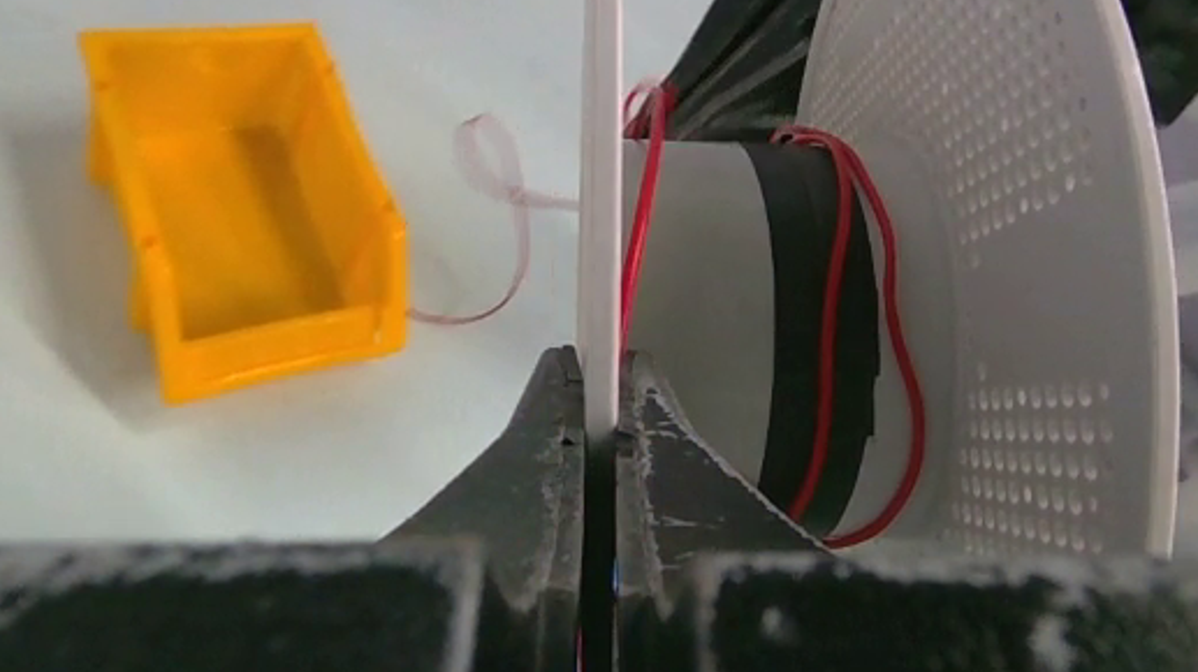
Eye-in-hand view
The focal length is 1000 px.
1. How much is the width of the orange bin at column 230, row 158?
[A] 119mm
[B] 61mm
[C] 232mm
[A] 119mm
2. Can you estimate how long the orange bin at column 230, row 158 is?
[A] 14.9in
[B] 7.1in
[B] 7.1in
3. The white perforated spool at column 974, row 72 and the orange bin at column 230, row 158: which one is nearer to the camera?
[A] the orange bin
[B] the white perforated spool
[B] the white perforated spool
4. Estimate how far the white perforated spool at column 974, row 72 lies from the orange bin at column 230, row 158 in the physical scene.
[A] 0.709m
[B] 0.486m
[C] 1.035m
[B] 0.486m
